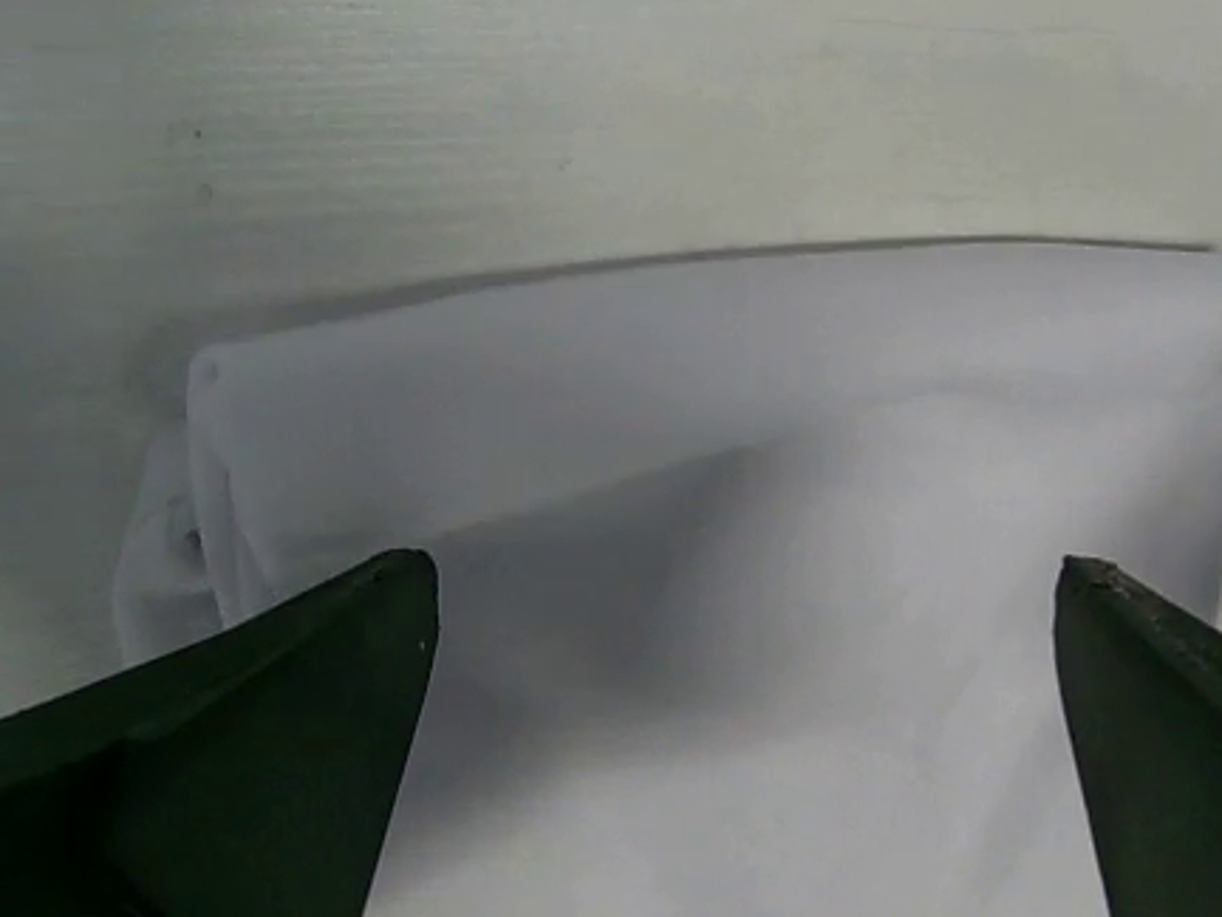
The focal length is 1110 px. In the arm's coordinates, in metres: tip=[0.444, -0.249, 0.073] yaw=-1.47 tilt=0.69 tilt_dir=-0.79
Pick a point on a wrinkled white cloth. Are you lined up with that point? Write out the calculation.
Wrinkled white cloth: pixel (804, 691)
Spot straight below the gripper: (607, 456)
Gap right in the image ≈ 0.039 m
Gap up in the image ≈ -0.064 m
Image right, in the arm's axes = (cos(yaw), sin(yaw)) = (cos(-1.47), sin(-1.47)) = (0.101, -0.995)
Image up, in the arm's axes = (-sin(yaw), cos(yaw)) = (0.995, 0.101)
Move = gap right × image right + gap up × image up = 0.039 × (0.101, -0.995) + (-0.064) × (0.995, 0.101) = (-0.060, -0.045) m
New position = tip + move = (0.444, -0.249) + (-0.060, -0.045) = (0.384, -0.294) m
Length of the move = √((-0.060)² + (-0.045)²) = 0.075 m
Lined up (within 0.02 m)? 0.075 ≥ 0.02, so no
